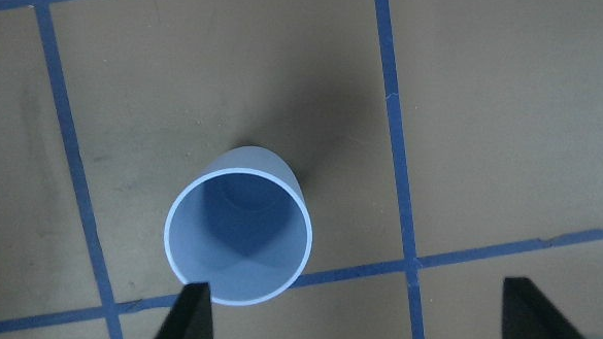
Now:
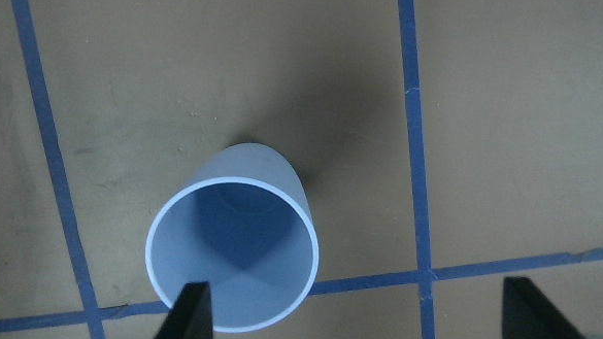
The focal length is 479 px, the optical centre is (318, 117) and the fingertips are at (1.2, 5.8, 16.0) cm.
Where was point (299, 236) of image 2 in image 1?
[296, 226]
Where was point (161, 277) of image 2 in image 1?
[177, 260]
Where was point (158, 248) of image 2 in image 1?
[173, 236]
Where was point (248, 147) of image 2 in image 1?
[249, 149]
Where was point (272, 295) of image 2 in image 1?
[272, 274]
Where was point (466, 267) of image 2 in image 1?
[448, 255]
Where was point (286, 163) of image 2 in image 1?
[282, 161]
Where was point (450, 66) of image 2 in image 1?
[425, 74]
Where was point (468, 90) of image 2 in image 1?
[441, 94]
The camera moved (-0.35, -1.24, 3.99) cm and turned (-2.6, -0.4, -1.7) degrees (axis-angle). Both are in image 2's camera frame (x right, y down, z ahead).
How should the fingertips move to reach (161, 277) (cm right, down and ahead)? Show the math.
Match in image 1: (177, 260)
Lens distortion: small
Corrected for the turn = (177, 260) rotated by (2.6, 0.4, 1.7) degrees = (179, 232)
Parallax in y = 232 - 277 = -45 px
Pixels from centre = 232 - 117 = 115 px
Depth = (focal length * move down - pixels from centre * move ahead) / parallax = (479 * (-1.24) - 115 * 3.99) / (-45) = (-593.96 - 458.85) / (-45) = -1052.81 / (-45) = 23.4 cm
Right of the camera = (x - centre x) * depth / focal length = (161 - 318) * 23.4 / 479 = -7.7 cm
Down from the camera = (y - centre y) * depth / focal length = (277 - 117) * 23.4 / 479 = 7.8 cm
From the fingertips = (right, down, depth) - fingertips = (-7.7, 7.8, 23.4) - (1.2, 5.8, 16.0) = (-8.9, 2.0, 7.4) cm
If I closed now, would that point be between the fingertips? no
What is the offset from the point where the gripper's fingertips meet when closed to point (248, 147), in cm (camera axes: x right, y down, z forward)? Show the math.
Match in image 1: (249, 149)
Lens distortion: small
Corrected for the turn = (249, 149) rotated by (2.6, 0.4, 1.7) degrees = (252, 125)
Parallax in y = 125 - 147 = -22 px
Pixels from centre = 125 - 117 = 8 px
Depth = (focal length * move down - pixels from centre * move ahead) / parallax = (479 * (-1.24) - 8 * 3.99) / (-22) = (-593.96 - 31.92) / (-22) = -625.88 / (-22) = 28.4 cm
Right of the camera = (x - centre x) * depth / focal length = (248 - 318) * 28.4 / 479 = -4.2 cm
Down from the camera = (y - centre y) * depth / focal length = (147 - 117) * 28.4 / 479 = 1.8 cm
From the fingertips = (right, down, depth) - fingertips = (-4.2, 1.8, 28.4) - (1.2, 5.8, 16.0) = (-5.4, -4.0, 12.4) cm
If I closed now, would that point be between the fingertips? no
